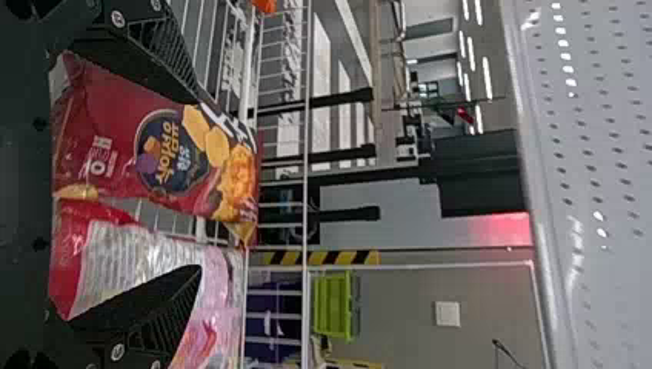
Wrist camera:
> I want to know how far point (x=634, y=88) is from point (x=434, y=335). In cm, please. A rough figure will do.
176 cm
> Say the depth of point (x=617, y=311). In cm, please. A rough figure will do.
29 cm
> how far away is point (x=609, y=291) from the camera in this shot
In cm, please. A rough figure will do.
30 cm
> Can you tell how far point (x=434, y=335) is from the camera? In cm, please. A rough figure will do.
181 cm
